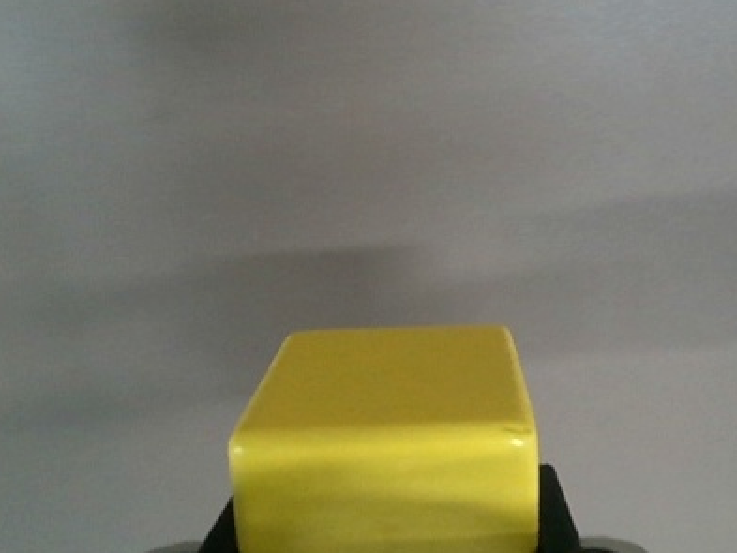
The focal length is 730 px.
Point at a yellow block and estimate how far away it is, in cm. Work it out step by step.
Location: (383, 458)
Endpoints: (235, 506), (537, 502)
Span in the image = √((537 − 235)² + (506 − 502)²) = 302 px
Physical span ≈ 4.9 cm
Distance from the camera = focal length × physical span ÷ span in the image = 730 × 4.9 ÷ 302 = 11.8 cm
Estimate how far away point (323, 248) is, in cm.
23.0
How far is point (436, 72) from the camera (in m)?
0.21
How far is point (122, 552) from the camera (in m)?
0.27
